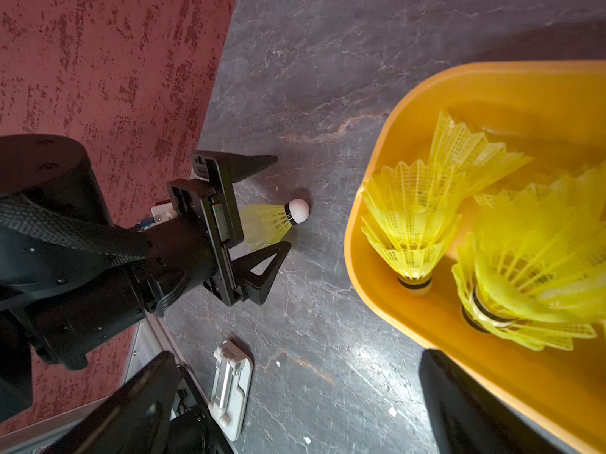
> With a tolerance of 2.9 centimeters, is the gripper pointed at the loose shuttlecock @ (267, 227)?
no
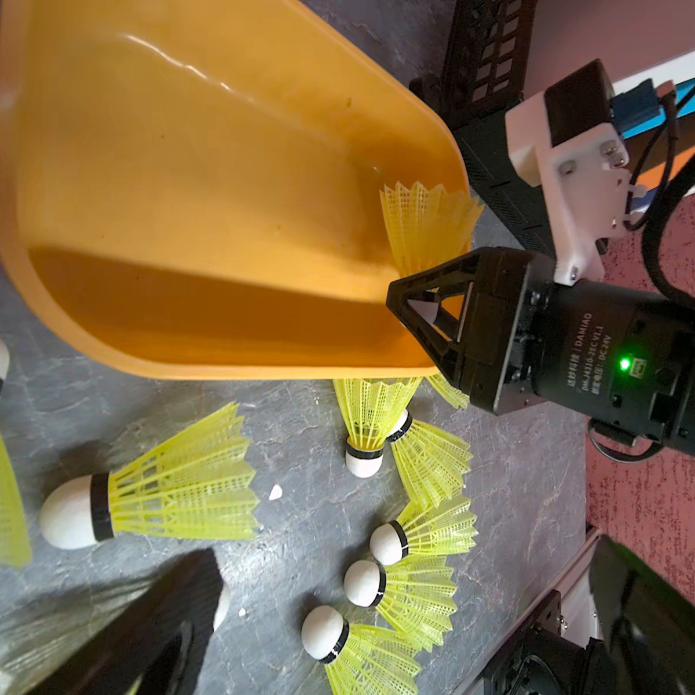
> With a tolerance of 3 centimeters, is the gripper pointed at the held shuttlecock @ (428, 222)?
no
